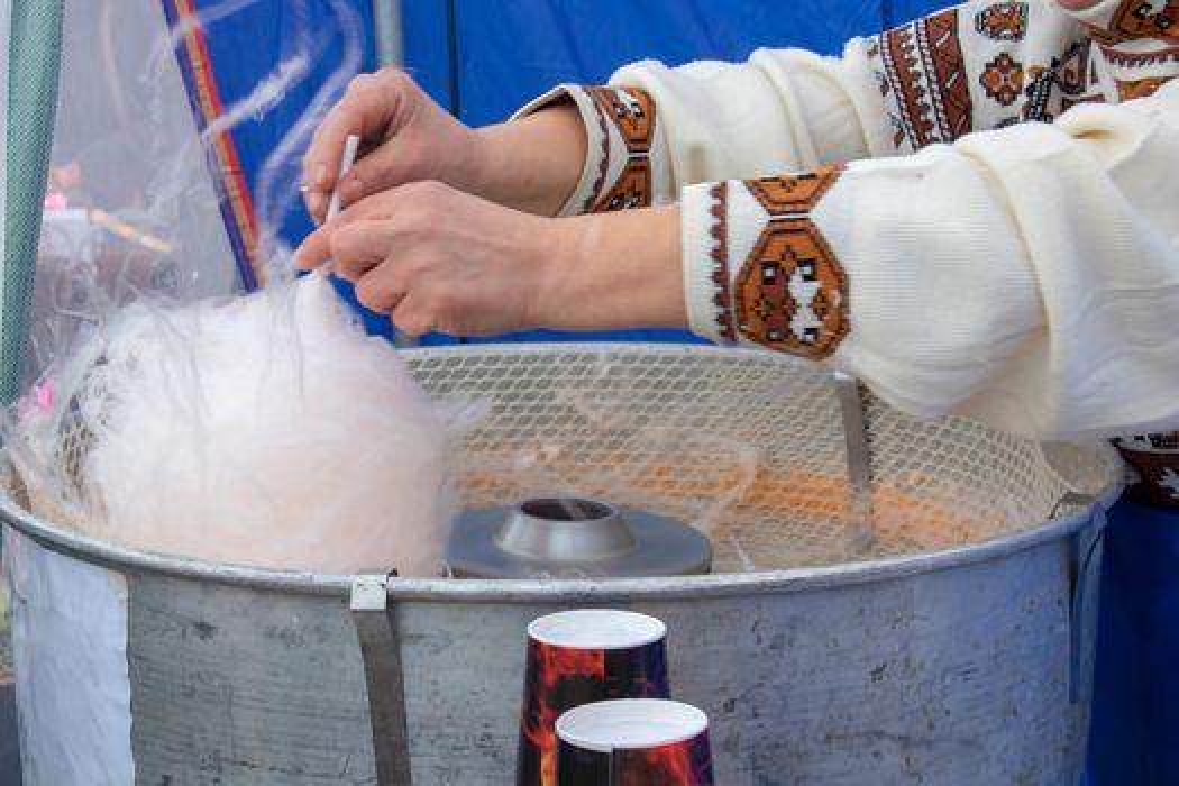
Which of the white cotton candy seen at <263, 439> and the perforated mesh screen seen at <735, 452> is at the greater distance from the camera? The perforated mesh screen lies farther out.
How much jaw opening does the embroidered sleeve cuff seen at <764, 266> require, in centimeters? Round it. About 10 cm, judging by the image.
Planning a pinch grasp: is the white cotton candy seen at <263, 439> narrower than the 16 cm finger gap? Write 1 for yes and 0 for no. 0
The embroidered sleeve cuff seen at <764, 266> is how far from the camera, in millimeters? It's about 1066 mm away.
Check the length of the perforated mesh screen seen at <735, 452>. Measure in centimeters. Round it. About 78 cm.
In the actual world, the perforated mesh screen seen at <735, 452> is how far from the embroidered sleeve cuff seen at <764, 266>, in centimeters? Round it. Around 52 cm, point to point.
